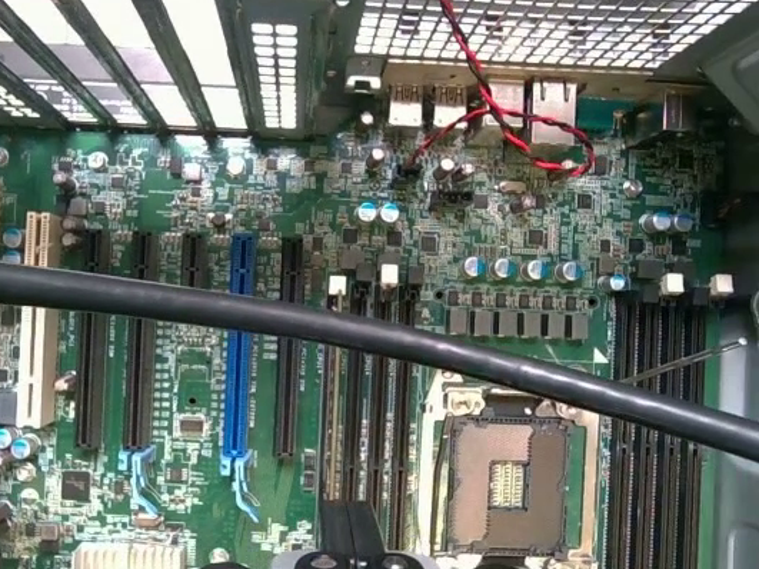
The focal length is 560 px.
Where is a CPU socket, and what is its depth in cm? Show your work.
Position in the image: (509, 483)
Opposite edges: (418, 475), (599, 486)
Apparent size = √((599 − 418)² + (486 − 475)²) = 181 px
Actual size ≈ 7.9 cm
Distance from the camera = focal length × actual size / apparent size = 560 × 7.9 / 181 = 24.4 cm
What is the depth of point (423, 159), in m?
0.24
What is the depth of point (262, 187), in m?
0.24
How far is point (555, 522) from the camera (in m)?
0.24
